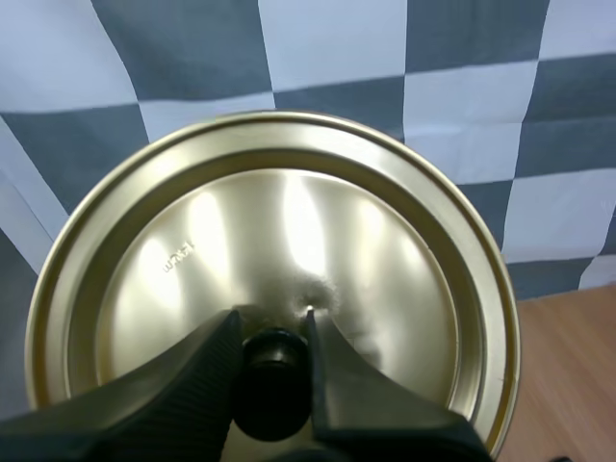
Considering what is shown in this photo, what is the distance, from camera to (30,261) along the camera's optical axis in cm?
52.6

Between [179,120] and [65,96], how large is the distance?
11.5 centimetres

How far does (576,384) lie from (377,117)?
1.408ft

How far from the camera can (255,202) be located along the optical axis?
0.508ft

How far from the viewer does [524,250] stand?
0.602 meters

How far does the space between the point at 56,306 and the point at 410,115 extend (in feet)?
1.350

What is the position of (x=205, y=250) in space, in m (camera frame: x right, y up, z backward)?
(-0.044, -0.008, -0.152)

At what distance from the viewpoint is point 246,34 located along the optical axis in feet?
1.222

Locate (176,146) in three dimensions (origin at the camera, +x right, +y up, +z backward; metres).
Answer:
(-0.055, 0.033, -0.150)

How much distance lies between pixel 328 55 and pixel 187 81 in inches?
5.98

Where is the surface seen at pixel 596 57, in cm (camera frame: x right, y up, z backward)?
(31.7, 19.5, -41.8)

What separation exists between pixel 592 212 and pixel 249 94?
0.524 m

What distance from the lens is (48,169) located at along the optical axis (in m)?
0.449

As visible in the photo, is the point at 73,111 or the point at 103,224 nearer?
the point at 103,224

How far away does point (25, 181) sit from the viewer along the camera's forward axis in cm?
46.4

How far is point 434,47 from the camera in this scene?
40.7 cm

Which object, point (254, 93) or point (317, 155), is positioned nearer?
point (317, 155)

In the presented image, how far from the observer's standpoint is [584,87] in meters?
0.440

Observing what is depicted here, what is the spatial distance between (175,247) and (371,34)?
34.0 centimetres

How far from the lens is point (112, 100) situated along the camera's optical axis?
39.3 cm

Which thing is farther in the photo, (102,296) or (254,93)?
(254,93)
